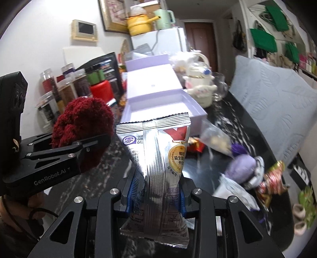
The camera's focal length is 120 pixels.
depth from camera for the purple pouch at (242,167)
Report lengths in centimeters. Approximately 15.7 centimeters.
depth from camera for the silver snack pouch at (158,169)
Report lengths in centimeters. Approximately 8.1 centimeters.
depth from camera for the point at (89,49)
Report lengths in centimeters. Approximately 54.2 centimeters.
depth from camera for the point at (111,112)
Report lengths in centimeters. Approximately 15.2 centimeters.
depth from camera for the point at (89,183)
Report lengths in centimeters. Approximately 24.1 centimeters.
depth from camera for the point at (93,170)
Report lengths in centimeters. Approximately 27.3 centimeters.
